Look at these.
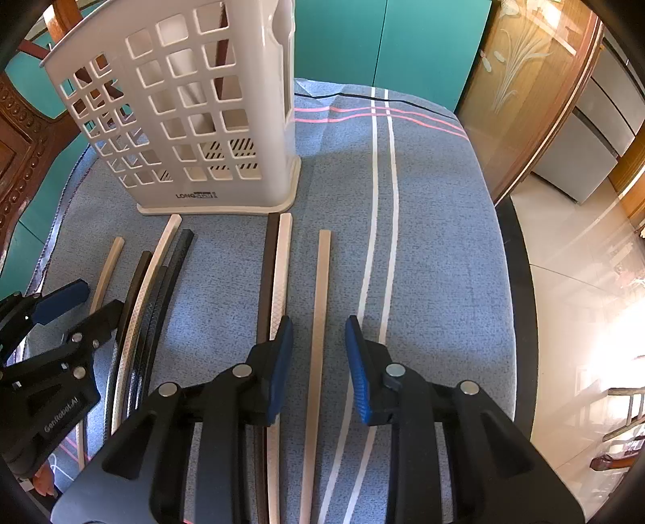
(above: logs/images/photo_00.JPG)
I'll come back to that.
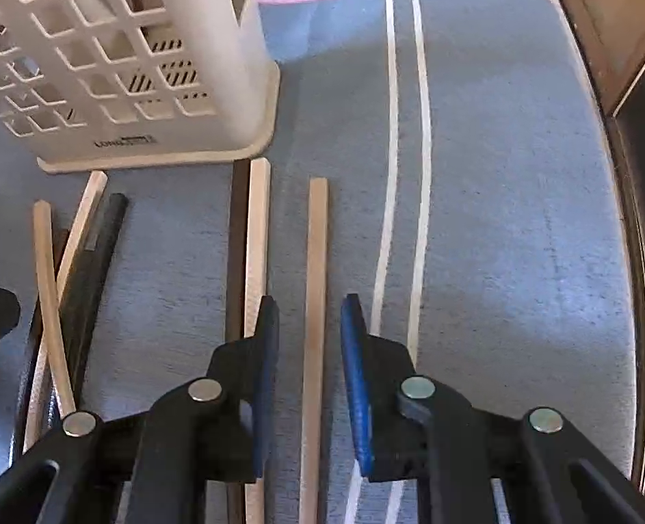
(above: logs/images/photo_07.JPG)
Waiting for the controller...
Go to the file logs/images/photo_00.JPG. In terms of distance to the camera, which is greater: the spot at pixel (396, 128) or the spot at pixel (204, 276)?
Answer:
spot at pixel (396, 128)
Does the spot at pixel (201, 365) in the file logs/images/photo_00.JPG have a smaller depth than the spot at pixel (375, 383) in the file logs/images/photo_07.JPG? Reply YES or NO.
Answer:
NO
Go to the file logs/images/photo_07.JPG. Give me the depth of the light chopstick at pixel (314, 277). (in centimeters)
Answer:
15.5
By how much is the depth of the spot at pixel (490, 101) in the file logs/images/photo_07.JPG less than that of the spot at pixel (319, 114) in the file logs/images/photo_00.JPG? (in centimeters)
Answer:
3.8
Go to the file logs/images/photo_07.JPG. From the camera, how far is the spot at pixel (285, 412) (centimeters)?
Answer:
14.2
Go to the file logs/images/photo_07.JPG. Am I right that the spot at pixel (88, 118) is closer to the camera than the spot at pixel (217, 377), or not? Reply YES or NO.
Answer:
NO
